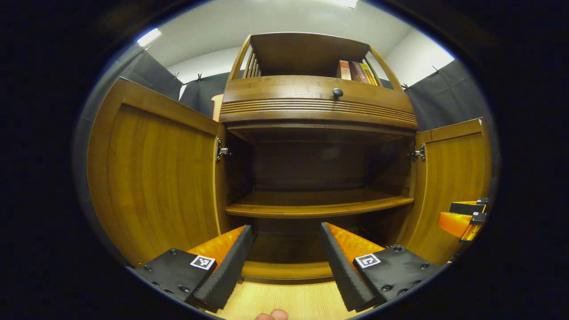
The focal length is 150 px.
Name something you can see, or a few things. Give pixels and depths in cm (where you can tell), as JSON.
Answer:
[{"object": "small round knob", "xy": [338, 93], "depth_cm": 28.5}, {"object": "shoe cabinet", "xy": [318, 100], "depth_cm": 30.2}, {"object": "pale wooden floor", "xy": [288, 302]}]

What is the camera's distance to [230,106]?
307 mm

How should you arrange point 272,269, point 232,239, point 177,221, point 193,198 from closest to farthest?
1. point 232,239
2. point 177,221
3. point 193,198
4. point 272,269

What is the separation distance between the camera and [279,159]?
2.046 ft

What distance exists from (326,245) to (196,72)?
1.567 meters

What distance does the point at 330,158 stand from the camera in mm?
629

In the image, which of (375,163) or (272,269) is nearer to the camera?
(272,269)

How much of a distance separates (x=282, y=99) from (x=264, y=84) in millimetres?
78

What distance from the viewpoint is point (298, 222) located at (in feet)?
2.091

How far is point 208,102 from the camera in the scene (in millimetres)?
874

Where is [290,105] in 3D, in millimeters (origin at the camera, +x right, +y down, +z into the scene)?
(14, -148, 303)

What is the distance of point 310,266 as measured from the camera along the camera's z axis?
376 millimetres

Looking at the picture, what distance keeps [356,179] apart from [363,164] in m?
0.095

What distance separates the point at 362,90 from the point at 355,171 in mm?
451

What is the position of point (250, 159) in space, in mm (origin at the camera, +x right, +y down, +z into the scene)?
(-139, -12, 575)

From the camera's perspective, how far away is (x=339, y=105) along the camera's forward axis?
0.299 metres

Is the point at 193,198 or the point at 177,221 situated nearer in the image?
the point at 177,221

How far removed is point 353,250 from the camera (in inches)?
2.99
